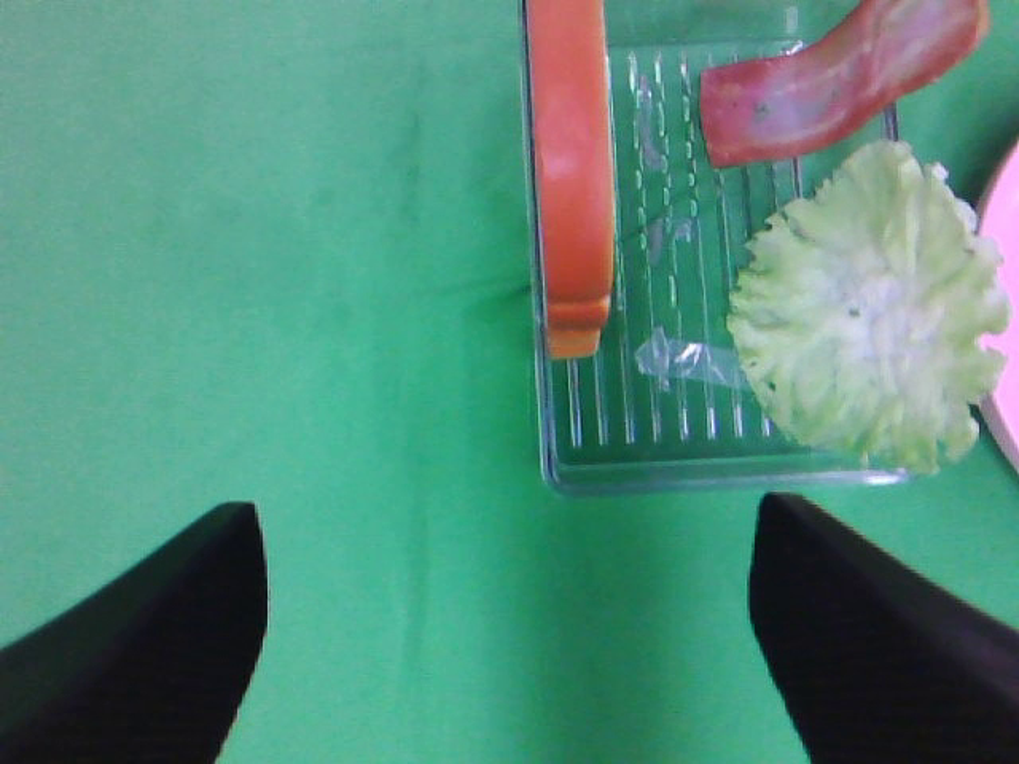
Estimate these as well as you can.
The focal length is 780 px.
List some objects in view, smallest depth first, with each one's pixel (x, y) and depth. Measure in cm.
- orange sausage: [567, 46]; 20.6 cm
- green lettuce: [862, 307]; 30.1 cm
- pink plate: [999, 209]; 30.8 cm

